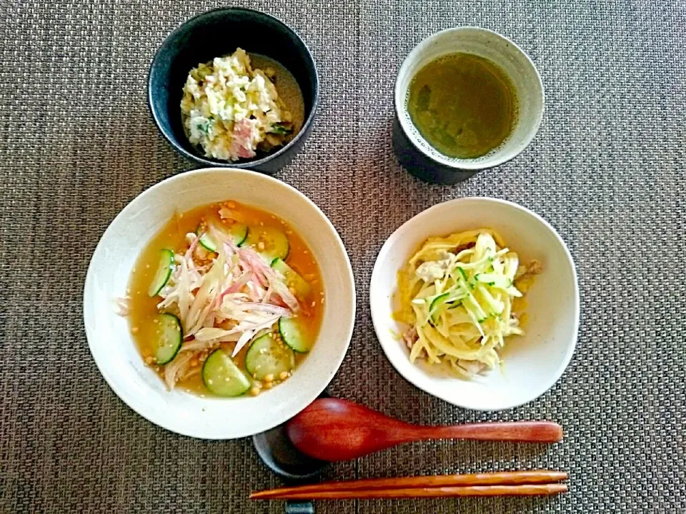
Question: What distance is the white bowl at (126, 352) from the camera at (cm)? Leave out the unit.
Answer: 56.4

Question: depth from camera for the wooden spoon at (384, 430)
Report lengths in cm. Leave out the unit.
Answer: 57.3

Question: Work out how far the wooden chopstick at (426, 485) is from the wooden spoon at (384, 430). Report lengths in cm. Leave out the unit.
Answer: 4.8

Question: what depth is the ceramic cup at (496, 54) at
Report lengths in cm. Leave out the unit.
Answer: 58.5

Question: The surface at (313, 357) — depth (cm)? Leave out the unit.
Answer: 56.8

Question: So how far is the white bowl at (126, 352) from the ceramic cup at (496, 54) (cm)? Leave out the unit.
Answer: 31.6

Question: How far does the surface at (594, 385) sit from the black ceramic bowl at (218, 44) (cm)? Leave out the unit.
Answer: 35.8

